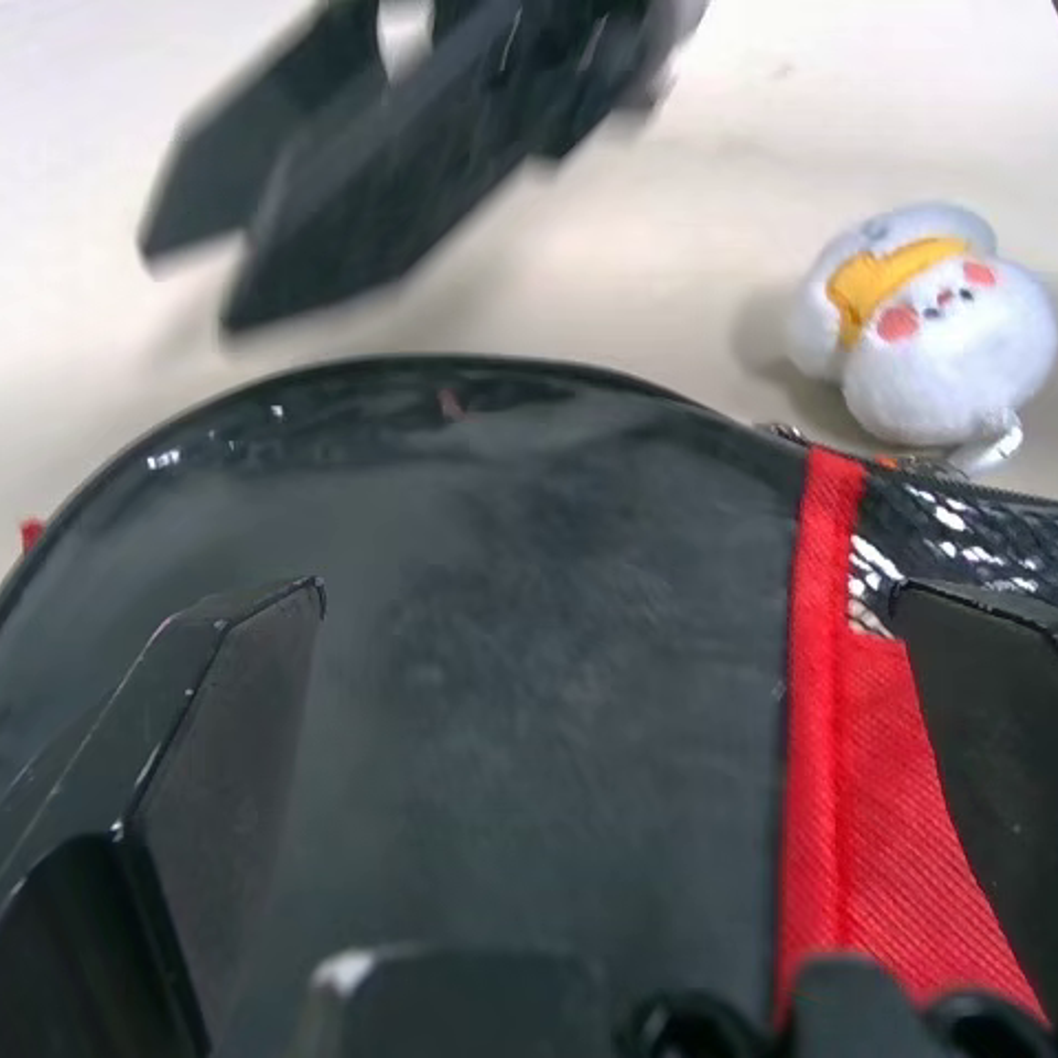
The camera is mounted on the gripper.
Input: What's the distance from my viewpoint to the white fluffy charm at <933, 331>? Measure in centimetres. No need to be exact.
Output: 20 cm
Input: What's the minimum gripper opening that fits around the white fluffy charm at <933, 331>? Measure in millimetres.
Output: 61 mm
